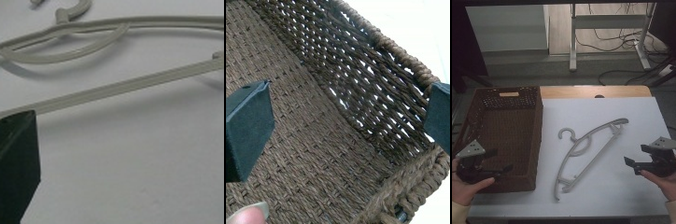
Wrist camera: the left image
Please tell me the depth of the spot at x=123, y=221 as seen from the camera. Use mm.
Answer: It's 199 mm away.
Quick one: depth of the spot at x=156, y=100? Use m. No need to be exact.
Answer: 0.25 m, roughly.
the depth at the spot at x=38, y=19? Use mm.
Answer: Somewhere near 328 mm.
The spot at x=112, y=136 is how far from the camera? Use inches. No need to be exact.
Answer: Approximately 9 in.
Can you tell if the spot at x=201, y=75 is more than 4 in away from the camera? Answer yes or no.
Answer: Yes.
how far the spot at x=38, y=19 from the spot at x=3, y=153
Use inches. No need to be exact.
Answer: ~11 in
